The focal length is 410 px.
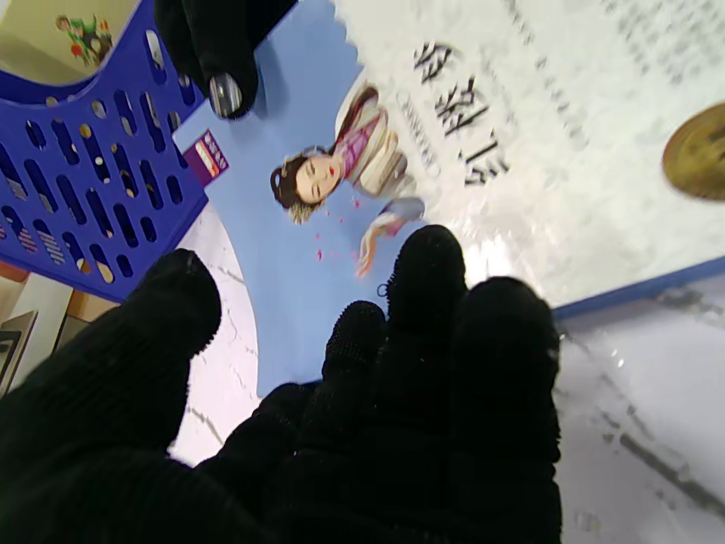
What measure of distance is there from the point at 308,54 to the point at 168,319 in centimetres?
14.7

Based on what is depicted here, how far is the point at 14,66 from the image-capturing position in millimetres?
356

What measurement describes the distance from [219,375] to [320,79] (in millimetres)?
166

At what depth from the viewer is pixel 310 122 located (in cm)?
18.0

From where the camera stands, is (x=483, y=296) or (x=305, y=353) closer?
(x=483, y=296)

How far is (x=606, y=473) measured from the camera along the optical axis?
0.334 ft

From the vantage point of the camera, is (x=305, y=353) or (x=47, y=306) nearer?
(x=305, y=353)

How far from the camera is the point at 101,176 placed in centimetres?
32.8

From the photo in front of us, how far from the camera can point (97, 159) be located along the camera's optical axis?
32.1 cm

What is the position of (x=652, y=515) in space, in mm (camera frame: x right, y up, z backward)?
(62, -52, -93)

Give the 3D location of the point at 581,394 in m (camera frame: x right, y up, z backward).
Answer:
(0.055, -0.032, -0.112)

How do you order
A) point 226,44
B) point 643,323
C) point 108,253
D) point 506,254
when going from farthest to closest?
1. point 108,253
2. point 226,44
3. point 506,254
4. point 643,323

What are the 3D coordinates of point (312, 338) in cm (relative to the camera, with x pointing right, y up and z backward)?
(-2.3, -3.0, -18.3)

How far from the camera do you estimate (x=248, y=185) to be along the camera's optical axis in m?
0.200

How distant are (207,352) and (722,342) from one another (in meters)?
0.239

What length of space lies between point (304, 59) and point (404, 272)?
0.125m

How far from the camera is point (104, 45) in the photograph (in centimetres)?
37.3

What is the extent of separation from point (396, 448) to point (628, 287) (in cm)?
7.6

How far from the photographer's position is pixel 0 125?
277 millimetres

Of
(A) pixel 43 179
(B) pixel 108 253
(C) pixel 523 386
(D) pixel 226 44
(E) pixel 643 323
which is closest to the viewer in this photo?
(C) pixel 523 386

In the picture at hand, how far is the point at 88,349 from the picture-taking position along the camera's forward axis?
0.062 m

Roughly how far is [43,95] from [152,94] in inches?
4.49

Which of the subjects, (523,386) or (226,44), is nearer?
(523,386)
